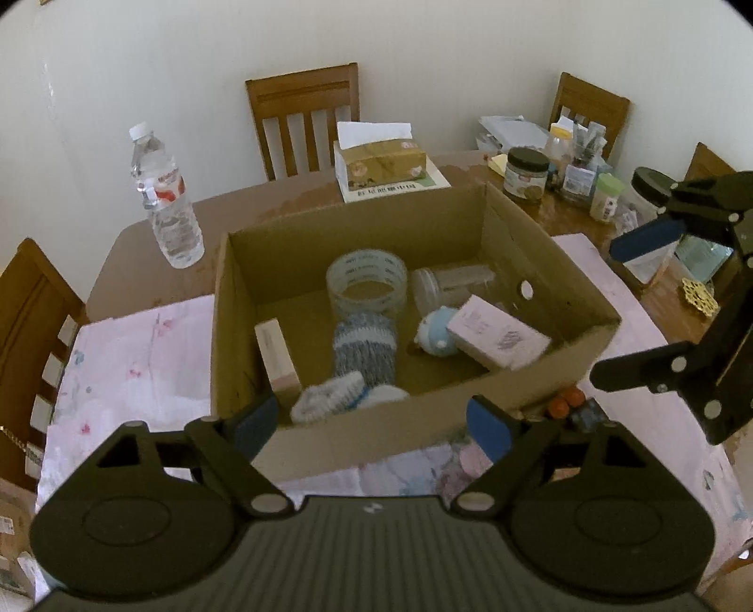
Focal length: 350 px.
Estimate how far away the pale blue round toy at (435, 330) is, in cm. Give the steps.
Actual span ≈ 4.2 cm
Opposite edges: (435, 310), (436, 356)
Apparent span = √((436 - 435)² + (356 - 310)²) = 46 px
Depth = focal length · actual span / apparent span = 350 · 4.2 / 46 = 32.0 cm
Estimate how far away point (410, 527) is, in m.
0.05
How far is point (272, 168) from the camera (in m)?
1.17
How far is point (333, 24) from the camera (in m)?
0.87
